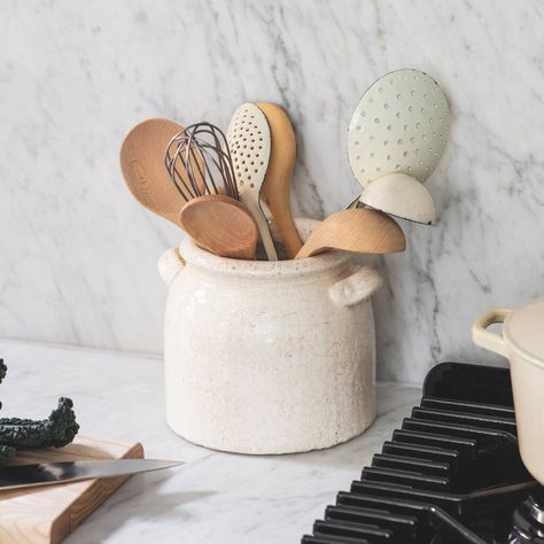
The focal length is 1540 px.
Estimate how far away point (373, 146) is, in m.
1.356
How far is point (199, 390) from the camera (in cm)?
134.1
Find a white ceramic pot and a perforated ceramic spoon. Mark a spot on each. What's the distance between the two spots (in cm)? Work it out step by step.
White ceramic pot: pixel (269, 350), depth ≈ 130.7 cm
Perforated ceramic spoon: pixel (251, 164), depth ≈ 137.3 cm
Gap in the image plane ≈ 16.3 cm
Depth gap = 137.3 - 130.7 = 6.6 cm
Total distance = √(gap in the image plane² + depth gap²) = √(16.3² + 6.6²) = 17.6 cm
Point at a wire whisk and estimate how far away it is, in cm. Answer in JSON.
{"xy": [201, 162], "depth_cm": 141.7}
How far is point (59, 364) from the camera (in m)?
1.541
